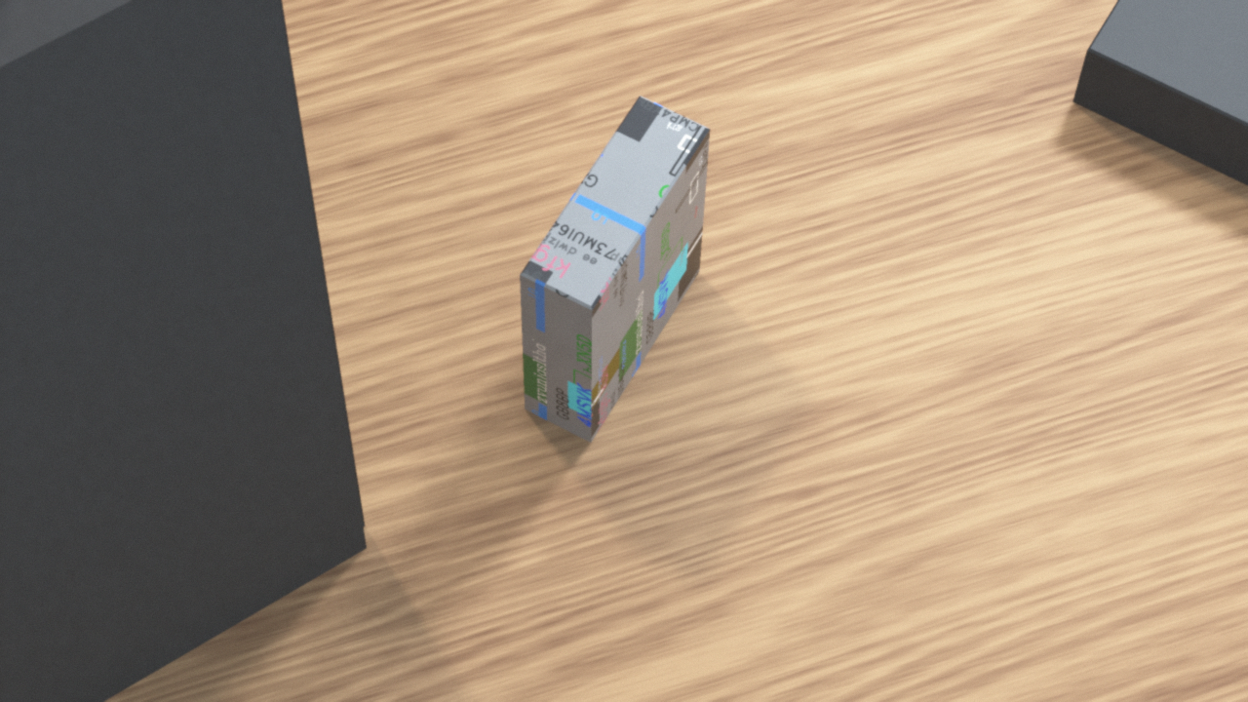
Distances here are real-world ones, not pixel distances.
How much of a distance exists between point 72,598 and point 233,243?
0.488ft

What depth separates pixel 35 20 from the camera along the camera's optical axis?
593 mm

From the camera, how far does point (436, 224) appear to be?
0.941m

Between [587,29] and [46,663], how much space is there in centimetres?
30.3

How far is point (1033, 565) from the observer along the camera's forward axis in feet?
2.902

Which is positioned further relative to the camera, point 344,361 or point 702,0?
point 702,0

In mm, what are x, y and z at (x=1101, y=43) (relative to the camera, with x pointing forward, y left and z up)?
(940, -159, 103)

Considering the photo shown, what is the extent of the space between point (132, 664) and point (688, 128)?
233 millimetres

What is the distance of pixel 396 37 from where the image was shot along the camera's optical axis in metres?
0.977

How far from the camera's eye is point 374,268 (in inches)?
36.72

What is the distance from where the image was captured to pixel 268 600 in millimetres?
871

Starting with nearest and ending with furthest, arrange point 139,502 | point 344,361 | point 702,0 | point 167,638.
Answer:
point 139,502, point 167,638, point 344,361, point 702,0

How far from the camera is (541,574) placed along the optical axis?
0.881 m

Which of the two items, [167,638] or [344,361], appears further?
[344,361]

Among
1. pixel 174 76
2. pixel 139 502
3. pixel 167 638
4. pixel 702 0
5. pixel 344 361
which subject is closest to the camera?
pixel 174 76

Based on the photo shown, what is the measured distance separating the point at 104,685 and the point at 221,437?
0.395ft

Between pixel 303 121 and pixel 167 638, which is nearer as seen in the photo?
pixel 167 638

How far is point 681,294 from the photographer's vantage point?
923mm

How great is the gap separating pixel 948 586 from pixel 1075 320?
10.7 cm

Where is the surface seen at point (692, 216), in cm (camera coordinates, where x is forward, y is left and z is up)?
(88.8, -2.2, 4.2)

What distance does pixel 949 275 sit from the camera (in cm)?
93.4

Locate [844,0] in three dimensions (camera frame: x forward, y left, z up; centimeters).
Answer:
(98.7, -7.7, 12.3)

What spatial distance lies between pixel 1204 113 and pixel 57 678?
0.412m
